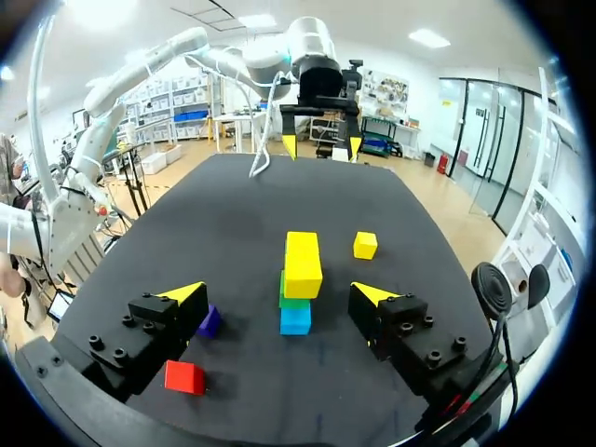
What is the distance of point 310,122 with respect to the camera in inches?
147.36

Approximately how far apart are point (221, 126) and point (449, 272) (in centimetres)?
425.0

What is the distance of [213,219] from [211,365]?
263mm

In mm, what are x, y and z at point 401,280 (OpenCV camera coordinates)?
(176, 97, 248)

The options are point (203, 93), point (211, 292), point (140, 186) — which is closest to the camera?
point (211, 292)

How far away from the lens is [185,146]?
3.65m

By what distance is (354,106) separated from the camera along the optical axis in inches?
11.14

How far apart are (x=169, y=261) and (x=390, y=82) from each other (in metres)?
4.92

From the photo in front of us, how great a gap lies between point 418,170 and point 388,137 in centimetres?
101.9

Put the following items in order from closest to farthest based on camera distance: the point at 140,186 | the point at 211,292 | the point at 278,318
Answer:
the point at 278,318 < the point at 211,292 < the point at 140,186

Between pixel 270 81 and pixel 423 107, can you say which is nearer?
pixel 270 81

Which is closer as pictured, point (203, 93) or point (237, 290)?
point (237, 290)

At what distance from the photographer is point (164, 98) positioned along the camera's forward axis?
351.2 centimetres

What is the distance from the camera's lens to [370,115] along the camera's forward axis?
3680mm

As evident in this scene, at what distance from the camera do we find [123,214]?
0.62 meters

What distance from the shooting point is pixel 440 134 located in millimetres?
3339

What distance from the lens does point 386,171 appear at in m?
0.62

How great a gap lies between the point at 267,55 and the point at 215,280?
44.2 centimetres

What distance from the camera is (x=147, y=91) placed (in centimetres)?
338.3

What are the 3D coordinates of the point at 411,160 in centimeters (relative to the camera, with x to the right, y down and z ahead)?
(283.8, -126.3, 366.6)

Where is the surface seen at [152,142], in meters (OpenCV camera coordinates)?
(-2.615, -1.468, 3.029)

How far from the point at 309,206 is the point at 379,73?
15.115 feet

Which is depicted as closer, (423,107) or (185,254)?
(185,254)
